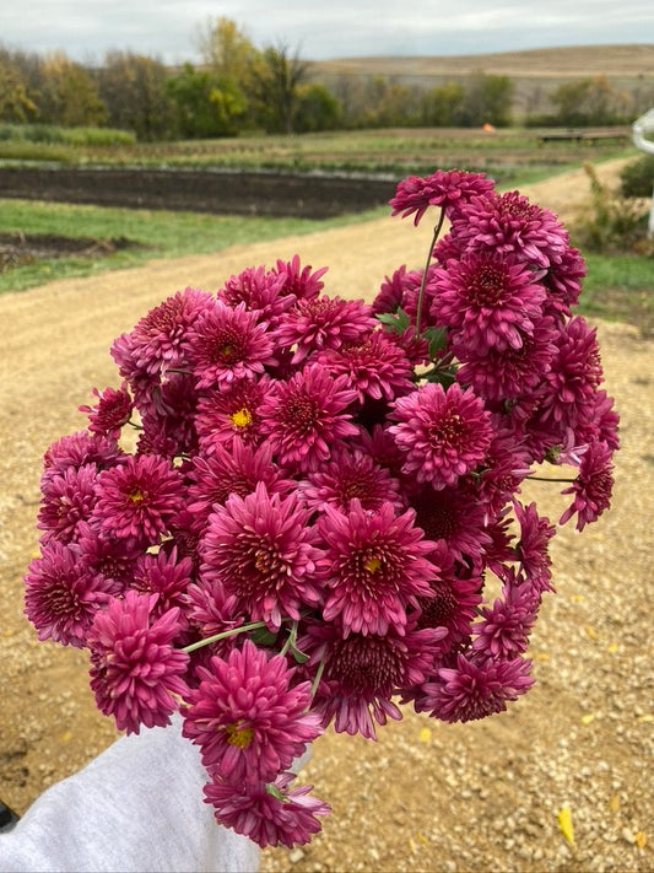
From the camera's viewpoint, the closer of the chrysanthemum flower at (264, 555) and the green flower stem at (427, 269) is the chrysanthemum flower.
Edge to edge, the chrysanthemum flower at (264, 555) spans 2.6 inches.
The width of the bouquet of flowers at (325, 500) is 11.1 inches.
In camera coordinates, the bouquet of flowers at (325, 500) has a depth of 22.6 inches.
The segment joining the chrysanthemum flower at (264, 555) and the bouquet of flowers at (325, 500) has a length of 2.0 inches.
